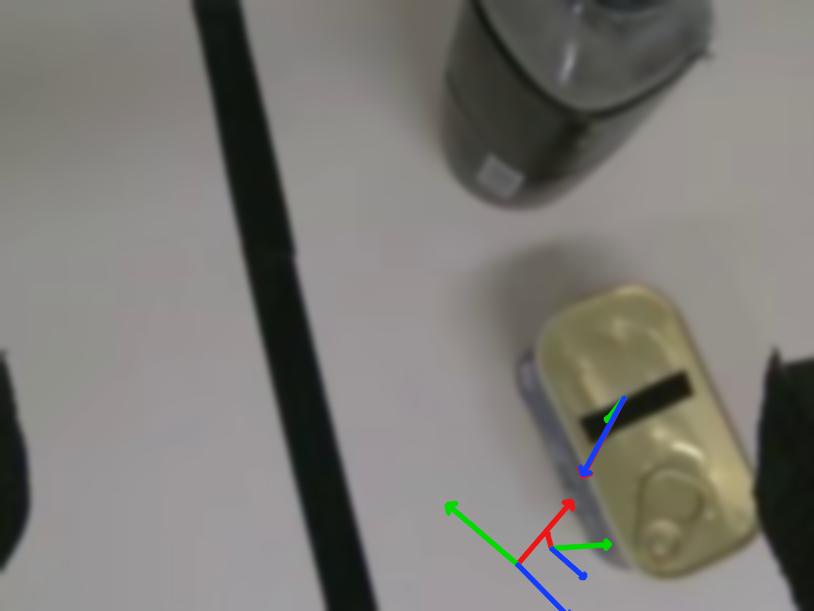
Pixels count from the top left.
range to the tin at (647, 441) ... 37.7 cm
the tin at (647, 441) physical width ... 6.2 cm
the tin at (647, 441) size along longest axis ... 10.1 cm
